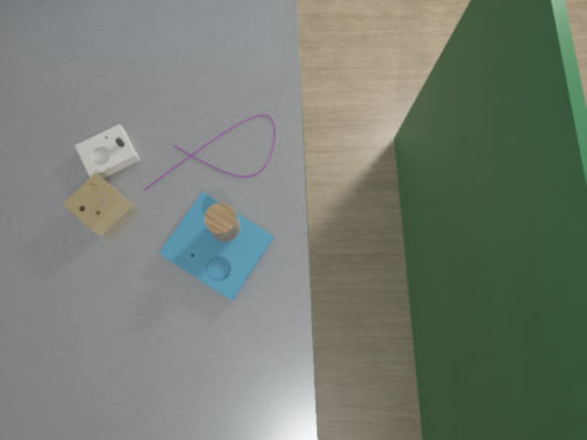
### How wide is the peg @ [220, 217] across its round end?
47 millimetres

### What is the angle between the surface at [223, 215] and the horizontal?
0°

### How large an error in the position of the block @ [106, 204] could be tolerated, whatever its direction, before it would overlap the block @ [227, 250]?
91 millimetres

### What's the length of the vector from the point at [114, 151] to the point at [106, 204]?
100 millimetres

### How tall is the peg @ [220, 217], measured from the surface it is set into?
64 millimetres

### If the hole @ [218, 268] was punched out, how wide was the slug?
39 millimetres

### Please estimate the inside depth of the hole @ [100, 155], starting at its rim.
7 millimetres

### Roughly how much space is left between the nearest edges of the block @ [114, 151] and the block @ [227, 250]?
128 millimetres

